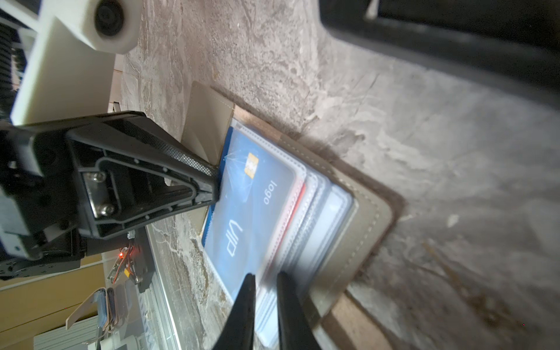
Which is more close to camera, the blue card at (257,208) or the card holder at (365,233)?
the card holder
So how far away from us is the spot at pixel (396,103) in this picture? Report lengths in cm.
around 6.8 cm
Please tell me the depth of the spot at pixel (348,128) as seen from the camera. Report lengths in cm.
around 7.9 cm
camera to the spot at pixel (46,145) distance pls
Report lengths in cm.
around 9.6 cm
